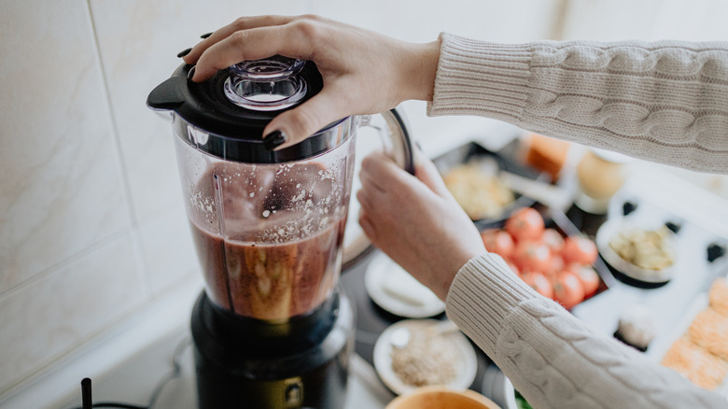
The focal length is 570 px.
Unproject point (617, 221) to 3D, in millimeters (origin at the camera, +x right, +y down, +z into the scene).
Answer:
(509, 35, 1137)

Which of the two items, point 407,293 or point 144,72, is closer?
point 144,72

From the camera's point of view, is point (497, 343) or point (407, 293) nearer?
point (497, 343)

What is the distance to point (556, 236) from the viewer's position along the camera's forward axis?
1104 mm

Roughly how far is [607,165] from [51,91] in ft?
3.21

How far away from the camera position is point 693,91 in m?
0.58

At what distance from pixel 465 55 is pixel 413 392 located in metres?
0.40

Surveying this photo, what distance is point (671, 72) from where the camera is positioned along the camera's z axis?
1.90 feet

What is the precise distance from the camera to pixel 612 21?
1309 millimetres

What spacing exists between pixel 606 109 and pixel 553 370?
0.91 ft

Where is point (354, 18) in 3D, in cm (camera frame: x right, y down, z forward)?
(-1, -28, 85)

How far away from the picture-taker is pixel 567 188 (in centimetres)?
122

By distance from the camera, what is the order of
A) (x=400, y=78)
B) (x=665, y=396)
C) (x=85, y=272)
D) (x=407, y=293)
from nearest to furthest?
(x=665, y=396)
(x=400, y=78)
(x=85, y=272)
(x=407, y=293)

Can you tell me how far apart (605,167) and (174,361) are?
2.86ft

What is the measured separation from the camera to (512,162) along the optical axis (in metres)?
1.26

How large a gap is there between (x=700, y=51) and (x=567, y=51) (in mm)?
132

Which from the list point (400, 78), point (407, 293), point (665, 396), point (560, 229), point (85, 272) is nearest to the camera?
point (665, 396)

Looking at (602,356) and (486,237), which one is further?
(486,237)

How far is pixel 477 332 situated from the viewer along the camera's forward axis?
0.59 meters

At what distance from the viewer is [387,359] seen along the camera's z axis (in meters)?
0.84

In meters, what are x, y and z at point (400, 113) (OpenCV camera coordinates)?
(0.04, -0.09, 0.59)

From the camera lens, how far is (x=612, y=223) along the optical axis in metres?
1.13

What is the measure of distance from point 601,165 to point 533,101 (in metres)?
0.62
